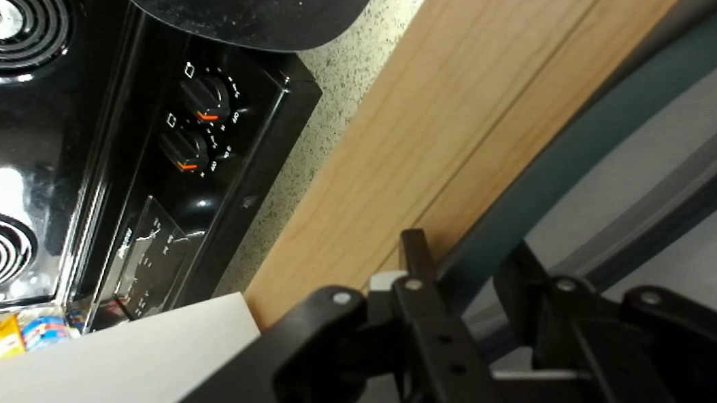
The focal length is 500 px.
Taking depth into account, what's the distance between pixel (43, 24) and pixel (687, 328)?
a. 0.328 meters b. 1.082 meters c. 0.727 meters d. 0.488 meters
c
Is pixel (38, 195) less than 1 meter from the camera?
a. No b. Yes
b
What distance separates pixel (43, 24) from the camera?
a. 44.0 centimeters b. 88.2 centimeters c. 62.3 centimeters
c
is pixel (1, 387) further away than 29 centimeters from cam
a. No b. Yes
a
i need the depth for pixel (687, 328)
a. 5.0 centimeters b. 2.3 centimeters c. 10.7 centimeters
c
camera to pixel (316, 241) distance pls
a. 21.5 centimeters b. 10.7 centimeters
a
